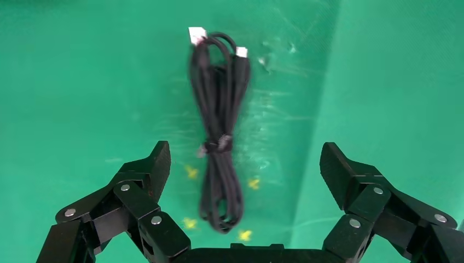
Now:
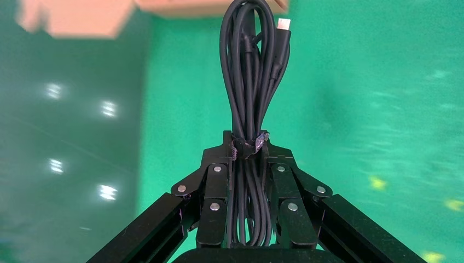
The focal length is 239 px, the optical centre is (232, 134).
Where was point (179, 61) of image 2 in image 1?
out of view
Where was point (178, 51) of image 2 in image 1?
out of view
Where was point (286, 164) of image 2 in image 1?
on the gripper
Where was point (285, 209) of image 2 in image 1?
on the gripper
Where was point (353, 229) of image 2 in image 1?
on the gripper
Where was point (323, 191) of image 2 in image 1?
on the gripper
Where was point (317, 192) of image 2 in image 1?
on the gripper
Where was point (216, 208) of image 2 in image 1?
on the gripper
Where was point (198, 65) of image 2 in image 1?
out of view
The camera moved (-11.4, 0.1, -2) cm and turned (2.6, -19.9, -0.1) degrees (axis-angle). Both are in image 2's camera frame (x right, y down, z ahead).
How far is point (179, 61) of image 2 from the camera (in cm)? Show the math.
Same point in image 1: out of view, so can't triangulate
Estimated depth ≈ 33.6 cm
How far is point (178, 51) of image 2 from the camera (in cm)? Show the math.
Same point in image 1: out of view, so can't triangulate
Estimated depth ≈ 33.5 cm
